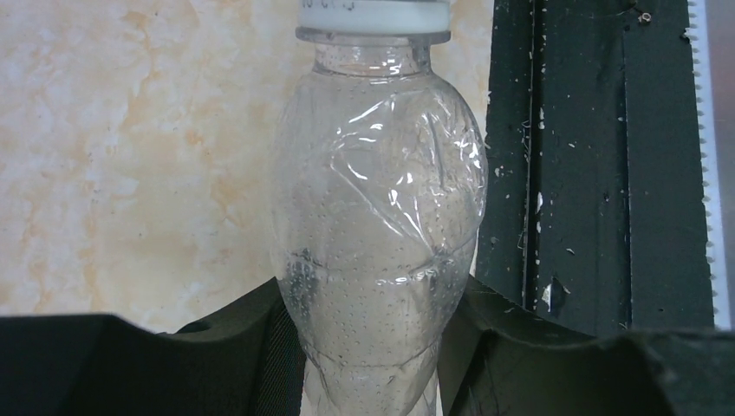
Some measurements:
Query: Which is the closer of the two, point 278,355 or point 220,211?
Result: point 278,355
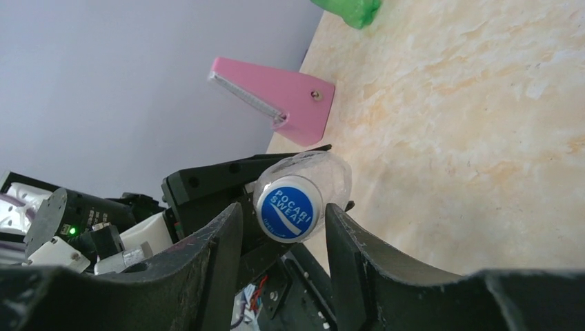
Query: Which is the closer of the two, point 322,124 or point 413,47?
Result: point 413,47
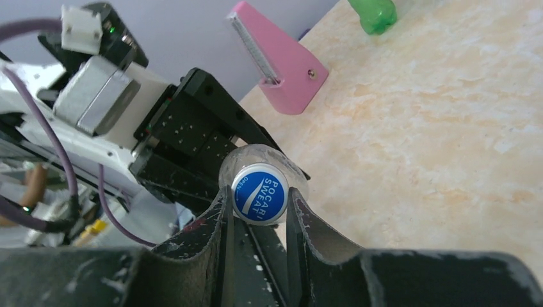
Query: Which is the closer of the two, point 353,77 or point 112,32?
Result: point 112,32
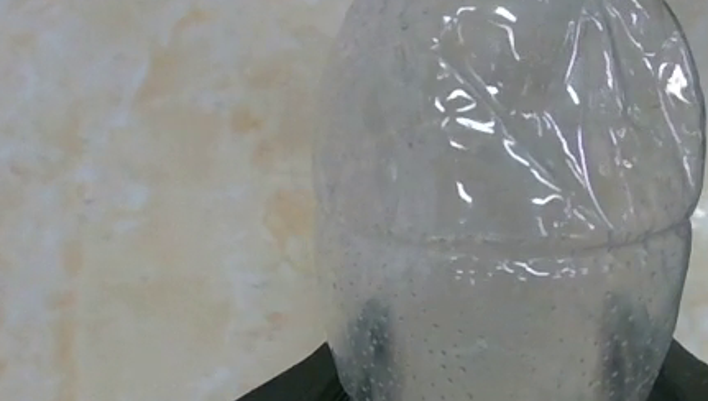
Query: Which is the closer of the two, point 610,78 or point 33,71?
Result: point 610,78
